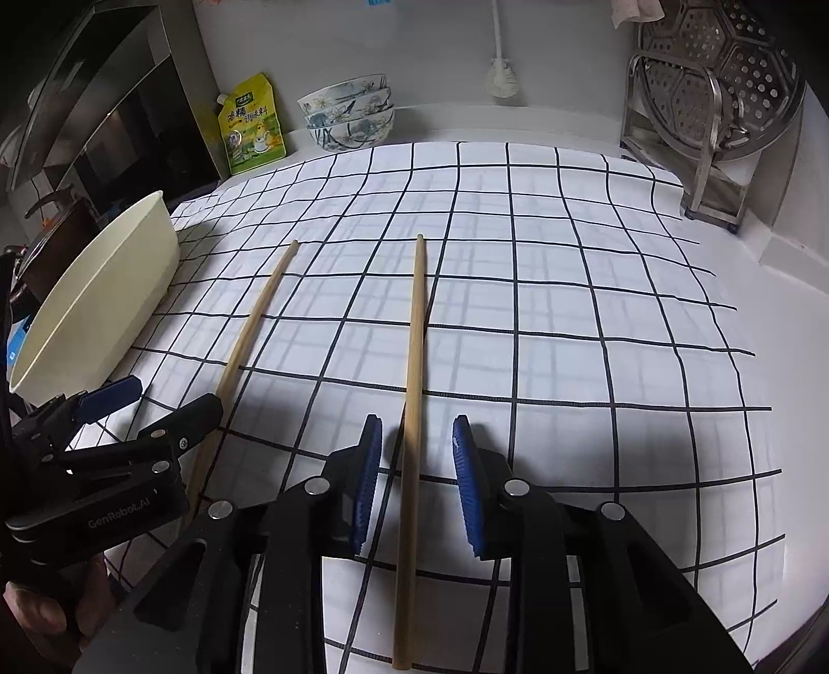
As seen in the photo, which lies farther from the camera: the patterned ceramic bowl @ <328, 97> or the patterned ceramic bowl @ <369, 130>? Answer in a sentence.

The patterned ceramic bowl @ <369, 130> is the farther one.

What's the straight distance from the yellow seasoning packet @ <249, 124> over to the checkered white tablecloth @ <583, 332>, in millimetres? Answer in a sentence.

I'd say 596 mm.

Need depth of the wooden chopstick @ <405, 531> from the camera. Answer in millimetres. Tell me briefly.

109 mm or so.

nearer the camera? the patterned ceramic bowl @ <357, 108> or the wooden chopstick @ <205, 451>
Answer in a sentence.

That's the wooden chopstick.

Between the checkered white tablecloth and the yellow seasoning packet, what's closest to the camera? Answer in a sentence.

The nearer one is the checkered white tablecloth.

